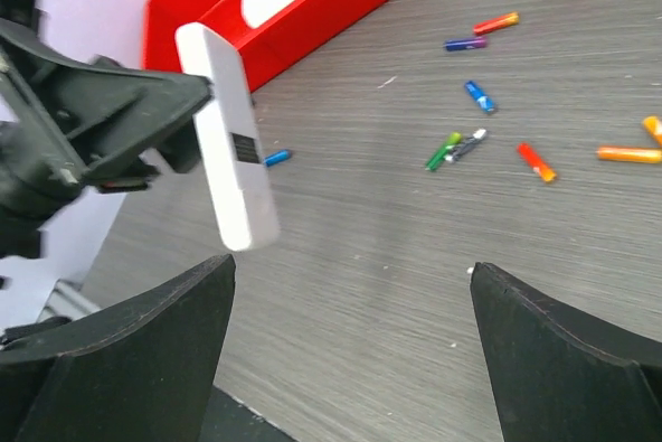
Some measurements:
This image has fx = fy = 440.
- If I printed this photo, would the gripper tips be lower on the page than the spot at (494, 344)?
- No.
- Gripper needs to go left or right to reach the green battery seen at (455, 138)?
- Right.
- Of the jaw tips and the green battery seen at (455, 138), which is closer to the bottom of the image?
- The jaw tips.
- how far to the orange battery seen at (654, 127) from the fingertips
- Approx. 290 mm.
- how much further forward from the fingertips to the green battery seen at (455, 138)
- Approx. 234 mm.
